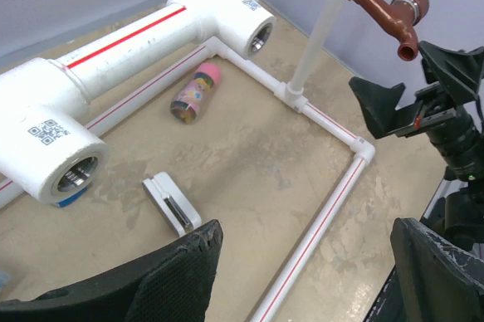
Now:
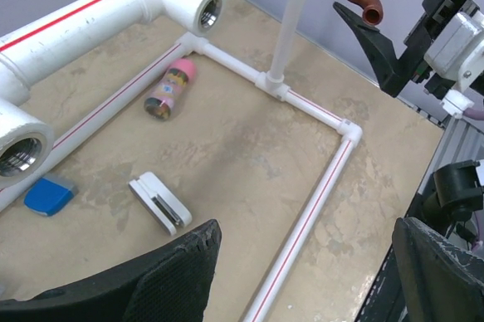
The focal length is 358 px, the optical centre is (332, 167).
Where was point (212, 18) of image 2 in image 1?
[260, 43]
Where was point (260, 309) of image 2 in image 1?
[261, 320]
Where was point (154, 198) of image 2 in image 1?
[166, 199]
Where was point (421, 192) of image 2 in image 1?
[427, 216]
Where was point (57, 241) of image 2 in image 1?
[67, 234]
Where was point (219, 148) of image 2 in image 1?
[234, 154]
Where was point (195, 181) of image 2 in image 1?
[207, 185]
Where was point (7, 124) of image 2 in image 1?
[74, 144]
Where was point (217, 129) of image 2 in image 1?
[233, 135]
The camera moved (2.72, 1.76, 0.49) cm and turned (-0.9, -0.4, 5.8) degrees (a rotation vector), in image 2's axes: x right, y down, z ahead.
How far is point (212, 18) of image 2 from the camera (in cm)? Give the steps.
In image 1: (260, 43)
Lens distortion: small
Without the rotation = (260, 43) rotated by (0.9, 0.4, -5.8) degrees = (250, 45)
Shift in x = 250 − 212 = 38 px
Pixels from centre = 250 − 332 = -82 px
Depth = (focal length × move right − pixels from centre × move ahead) / shift = (358 × 2.72 − (-82) × 0.49) / 38 = (973.76 − (-40.18)) / 38 = 1013.94 / 38 = 26.7 cm
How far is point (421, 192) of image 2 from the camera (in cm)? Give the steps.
In image 1: (427, 216)
Lens distortion: small
Without the rotation = (427, 216) rotated by (0.9, 0.4, -5.8) degrees = (434, 200)
Shift in x = 434 − 421 = 13 px
Pixels from centre = 434 − 332 = 102 px
Depth = (focal length × move right − pixels from centre × move ahead) / shift = (358 × 2.72 − 102 × 0.49) / 13 = (973.76 − 49.98) / 13 = 923.78 / 13 = 71.1 cm
